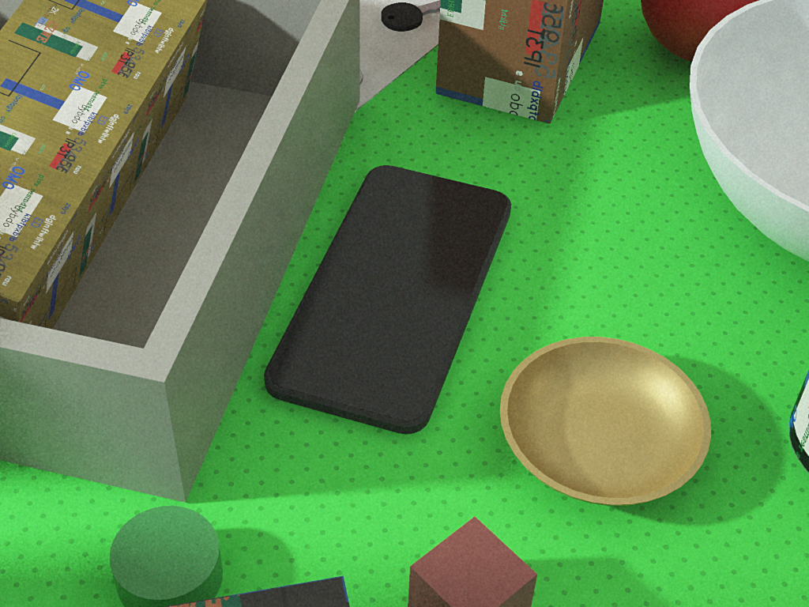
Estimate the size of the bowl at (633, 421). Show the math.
Real size ≈ 8.4 cm
Edges: (501, 421), (709, 421)
Apparent size = 709 - 501 = 208 px
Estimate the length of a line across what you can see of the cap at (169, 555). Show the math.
Real size ≈ 4.0 cm
Edges: (110, 565), (219, 547)
Apparent size = √((219 - 110)² + (565 - 547)²) = 110 px
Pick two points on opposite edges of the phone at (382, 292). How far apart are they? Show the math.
Real size ≈ 7.4 cm
Edges: (318, 267), (466, 326)
Apparent size = √((466 - 318)² + (326 - 267)²) = 159 px
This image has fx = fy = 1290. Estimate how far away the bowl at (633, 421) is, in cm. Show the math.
Distance from the camera = focal length · real size / apparent size = 1290 · 8.4 / 208 = 52.1 cm
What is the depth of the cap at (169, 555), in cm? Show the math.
Distance from the camera = focal length · real size / apparent size = 1290 · 4.0 / 110 = 46.9 cm
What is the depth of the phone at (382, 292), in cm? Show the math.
Distance from the camera = focal length · real size / apparent size = 1290 · 7.4 / 159 = 60.0 cm
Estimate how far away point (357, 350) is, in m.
0.553
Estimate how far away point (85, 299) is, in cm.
57.4
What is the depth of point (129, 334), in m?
0.561
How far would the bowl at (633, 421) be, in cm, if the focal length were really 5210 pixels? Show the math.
Distance from the camera = focal length · real size / apparent size = 5210 · 8.4 / 208 = 210.4 cm
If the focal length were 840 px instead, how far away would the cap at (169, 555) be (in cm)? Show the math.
Distance from the camera = focal length · real size / apparent size = 840 · 4.0 / 110 = 30.5 cm
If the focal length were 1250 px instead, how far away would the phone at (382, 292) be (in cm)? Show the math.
Distance from the camera = focal length · real size / apparent size = 1250 · 7.4 / 159 = 58.2 cm
